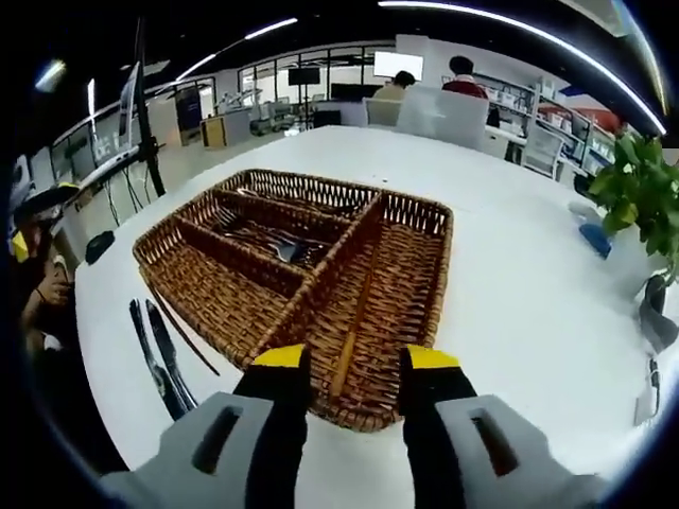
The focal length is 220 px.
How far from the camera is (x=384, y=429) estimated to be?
118mm

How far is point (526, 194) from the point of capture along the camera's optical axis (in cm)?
46.6

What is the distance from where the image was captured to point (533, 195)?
1.535 feet

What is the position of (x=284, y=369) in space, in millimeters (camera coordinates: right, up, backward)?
(-28, -52, -82)

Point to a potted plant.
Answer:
[637,186]

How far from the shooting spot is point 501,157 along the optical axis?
211.2cm

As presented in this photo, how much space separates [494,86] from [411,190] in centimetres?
480.0

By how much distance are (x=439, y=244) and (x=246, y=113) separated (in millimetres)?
5444

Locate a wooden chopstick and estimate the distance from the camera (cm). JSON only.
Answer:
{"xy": [353, 323], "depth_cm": 18.6}

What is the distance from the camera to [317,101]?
3922mm

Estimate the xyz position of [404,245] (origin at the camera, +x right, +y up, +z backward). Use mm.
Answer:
(65, 2, -268)

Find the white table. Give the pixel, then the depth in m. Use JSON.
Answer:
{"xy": [509, 308], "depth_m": 0.199}

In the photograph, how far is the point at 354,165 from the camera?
19.98 inches

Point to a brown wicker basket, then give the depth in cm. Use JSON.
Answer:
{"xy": [159, 235], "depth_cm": 22.9}

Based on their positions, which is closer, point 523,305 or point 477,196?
point 523,305

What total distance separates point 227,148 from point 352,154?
4538 mm

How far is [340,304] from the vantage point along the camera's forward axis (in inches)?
7.87

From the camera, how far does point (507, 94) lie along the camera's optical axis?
2792 millimetres

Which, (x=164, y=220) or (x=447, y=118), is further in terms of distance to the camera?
(x=447, y=118)

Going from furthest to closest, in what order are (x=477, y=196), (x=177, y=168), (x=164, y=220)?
1. (x=177, y=168)
2. (x=477, y=196)
3. (x=164, y=220)

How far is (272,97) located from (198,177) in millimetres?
5441
